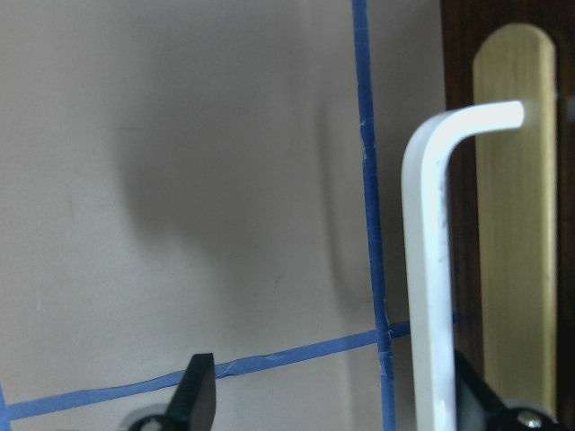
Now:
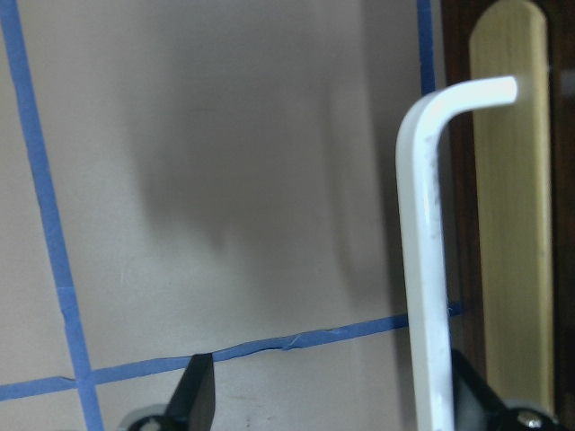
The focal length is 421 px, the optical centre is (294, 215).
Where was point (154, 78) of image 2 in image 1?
[72, 96]
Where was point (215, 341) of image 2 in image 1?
[143, 371]
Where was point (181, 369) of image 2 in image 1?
[107, 400]
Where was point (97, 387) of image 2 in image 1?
[12, 423]
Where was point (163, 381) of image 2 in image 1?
[87, 414]
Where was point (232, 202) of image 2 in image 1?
[159, 225]
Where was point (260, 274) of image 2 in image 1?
[191, 300]
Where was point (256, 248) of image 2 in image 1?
[186, 273]
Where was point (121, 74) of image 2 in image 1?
[36, 91]
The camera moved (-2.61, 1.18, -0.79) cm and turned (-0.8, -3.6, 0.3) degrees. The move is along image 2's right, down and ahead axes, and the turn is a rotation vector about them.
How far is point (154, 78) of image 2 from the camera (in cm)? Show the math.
Match in image 1: (72, 96)
Lens distortion: small
Without the rotation = (72, 96) rotated by (0.8, 3.6, -0.3) degrees = (103, 94)
Shift in x = 103 - 154 = -51 px
Pixels from centre = 103 - 294 = -191 px
Depth = (focal length * move right - pixels from centre * move ahead) / shift = (421 * (-2.61) - (-191) * (-0.79)) / (-51) = (-1098.81 - 150.89) / (-51) = -1249.7 / (-51) = 24.5 cm
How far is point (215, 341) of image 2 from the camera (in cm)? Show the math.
Match in image 1: (143, 371)
Lens distortion: small
Without the rotation = (143, 371) rotated by (0.8, 3.6, -0.3) degrees = (174, 362)
Shift in x = 174 - 215 = -41 px
Pixels from centre = 174 - 294 = -120 px
Depth = (focal length * move right - pixels from centre * move ahead) / shift = (421 * (-2.61) - (-120) * (-0.79)) / (-41) = (-1098.81 - 94.8) / (-41) = -1193.61 / (-41) = 29.1 cm
